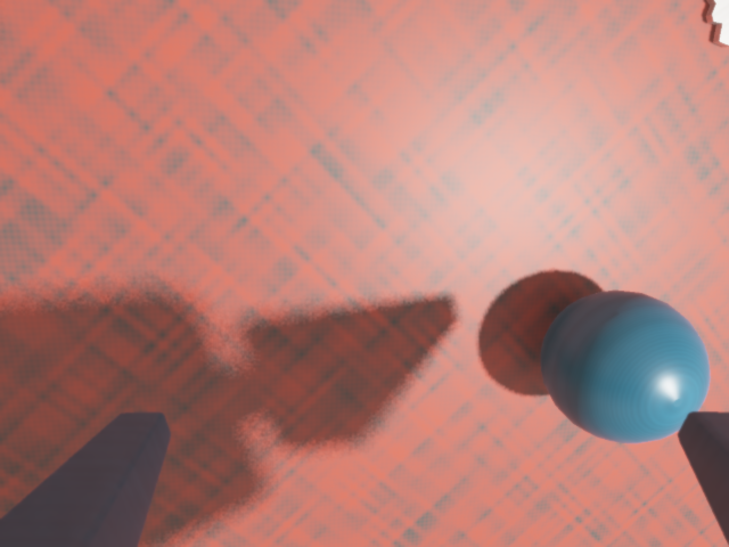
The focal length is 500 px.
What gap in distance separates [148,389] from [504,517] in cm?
12.0

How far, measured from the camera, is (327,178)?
126 millimetres

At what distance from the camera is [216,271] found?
0.417ft

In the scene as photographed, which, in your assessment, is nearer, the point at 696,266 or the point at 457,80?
the point at 457,80

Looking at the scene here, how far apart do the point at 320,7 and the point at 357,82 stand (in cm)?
1.8

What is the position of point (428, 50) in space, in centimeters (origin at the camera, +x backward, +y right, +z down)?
(-12.2, 1.6, -5.5)

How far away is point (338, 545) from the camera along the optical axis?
0.156 meters

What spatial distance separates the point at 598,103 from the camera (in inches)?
5.25

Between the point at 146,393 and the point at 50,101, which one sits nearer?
the point at 50,101

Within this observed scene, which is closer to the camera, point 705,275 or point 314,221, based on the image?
point 314,221

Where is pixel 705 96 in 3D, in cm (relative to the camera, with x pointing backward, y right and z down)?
(-13.9, 9.5, -4.9)

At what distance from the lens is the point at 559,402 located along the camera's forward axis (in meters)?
0.129

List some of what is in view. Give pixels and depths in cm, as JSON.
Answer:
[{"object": "ball", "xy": [624, 366], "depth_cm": 11.5}]

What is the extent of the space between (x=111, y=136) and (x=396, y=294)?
80mm

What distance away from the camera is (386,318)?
0.456 feet

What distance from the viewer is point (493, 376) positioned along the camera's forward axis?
15.0 cm

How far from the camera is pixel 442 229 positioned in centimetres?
13.5

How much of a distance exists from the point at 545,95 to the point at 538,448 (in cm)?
10.8
